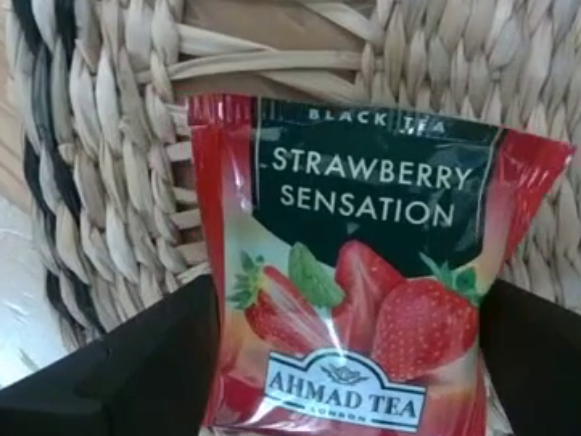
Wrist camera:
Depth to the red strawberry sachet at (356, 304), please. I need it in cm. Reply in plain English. Along the camera's viewing axis, the red strawberry sachet at (356, 304) is 8.9 cm out.
